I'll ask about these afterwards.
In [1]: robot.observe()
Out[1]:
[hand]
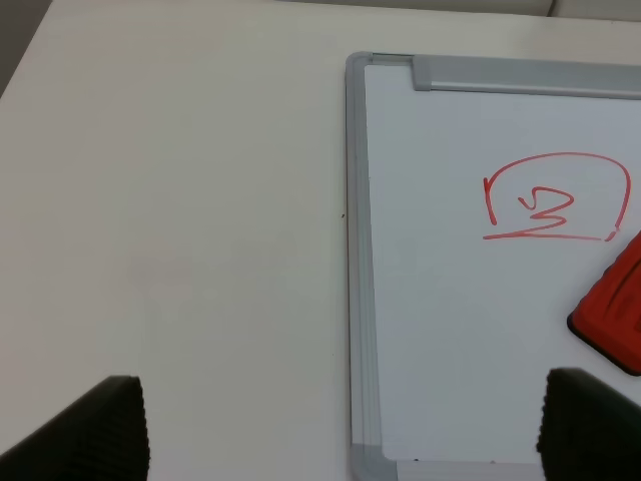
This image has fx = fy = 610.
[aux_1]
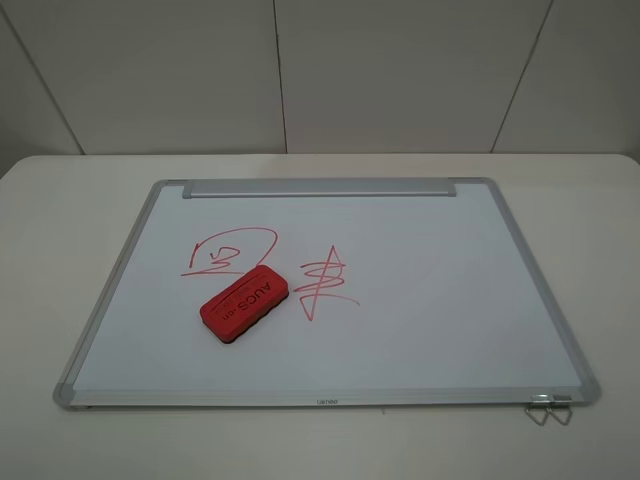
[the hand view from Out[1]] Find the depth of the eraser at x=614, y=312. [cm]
about 40.3 cm
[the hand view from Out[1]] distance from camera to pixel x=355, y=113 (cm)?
about 53.6 cm
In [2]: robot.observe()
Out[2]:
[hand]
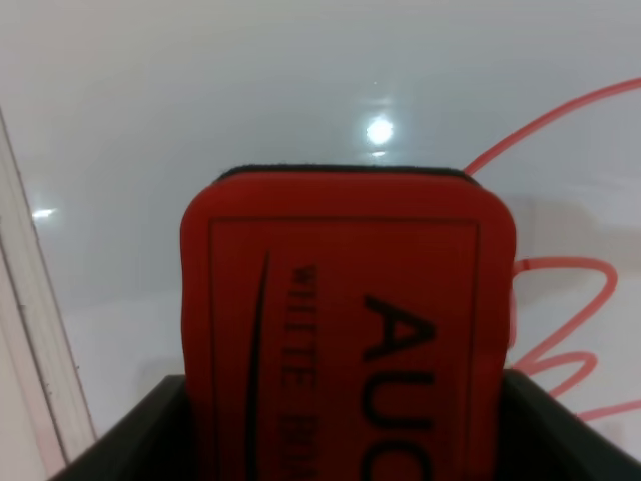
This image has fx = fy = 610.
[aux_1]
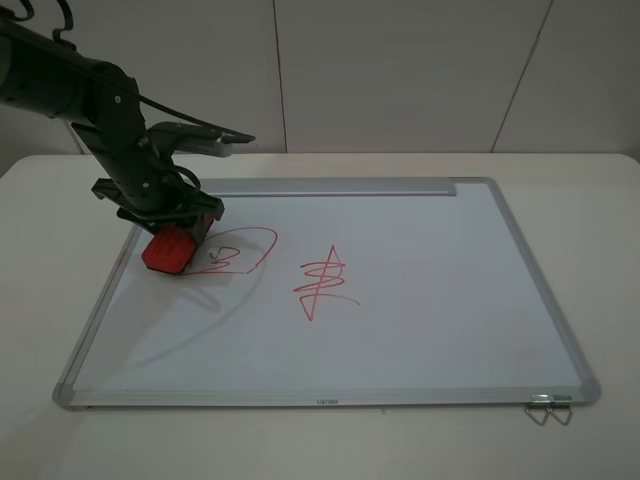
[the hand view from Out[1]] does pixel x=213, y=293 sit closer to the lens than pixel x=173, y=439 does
nope
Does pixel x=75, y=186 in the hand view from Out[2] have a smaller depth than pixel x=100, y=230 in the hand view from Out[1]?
yep
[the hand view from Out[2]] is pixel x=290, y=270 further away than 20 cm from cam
nope
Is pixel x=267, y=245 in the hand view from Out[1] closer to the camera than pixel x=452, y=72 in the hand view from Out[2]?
nope
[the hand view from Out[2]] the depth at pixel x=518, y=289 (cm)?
about 17.3 cm
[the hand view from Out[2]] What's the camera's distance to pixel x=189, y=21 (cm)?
about 16.6 cm
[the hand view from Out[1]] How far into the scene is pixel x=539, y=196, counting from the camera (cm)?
about 48.9 cm
